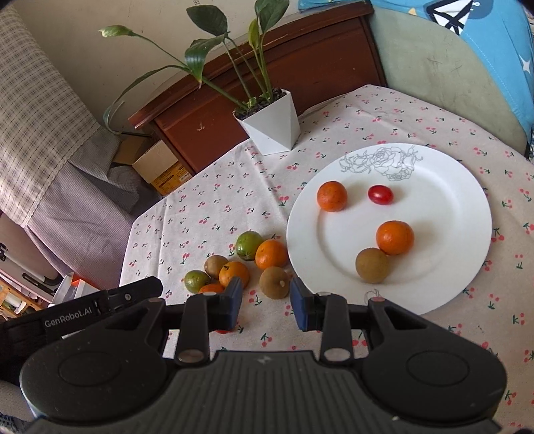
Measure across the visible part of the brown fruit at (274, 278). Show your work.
Actual size ~ 3.0 cm
Endpoints: (274, 266), (274, 299)
Size in the image = 299 - 266 = 33 px
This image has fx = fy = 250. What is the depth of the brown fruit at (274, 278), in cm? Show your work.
Distance from the camera = focal length * actual size / size in the image = 250 * 3.0 / 33 = 22.7 cm
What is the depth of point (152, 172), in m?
0.57
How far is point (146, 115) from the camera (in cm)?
36.5
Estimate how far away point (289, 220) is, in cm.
26.3
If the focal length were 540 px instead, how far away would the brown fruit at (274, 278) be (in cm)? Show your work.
Distance from the camera = focal length * actual size / size in the image = 540 * 3.0 / 33 = 49.1 cm
